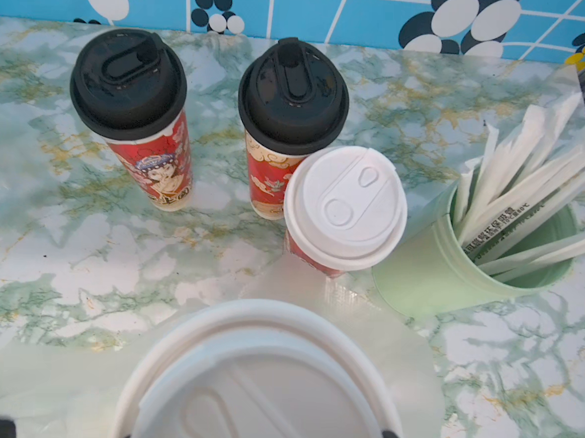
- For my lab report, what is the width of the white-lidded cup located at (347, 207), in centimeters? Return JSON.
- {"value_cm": 8.6}
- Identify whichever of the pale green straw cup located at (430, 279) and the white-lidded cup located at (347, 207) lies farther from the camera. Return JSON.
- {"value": "pale green straw cup"}
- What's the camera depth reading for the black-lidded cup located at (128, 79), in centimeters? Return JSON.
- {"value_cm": 24.8}
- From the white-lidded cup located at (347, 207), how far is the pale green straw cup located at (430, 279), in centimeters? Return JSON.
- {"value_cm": 12.7}
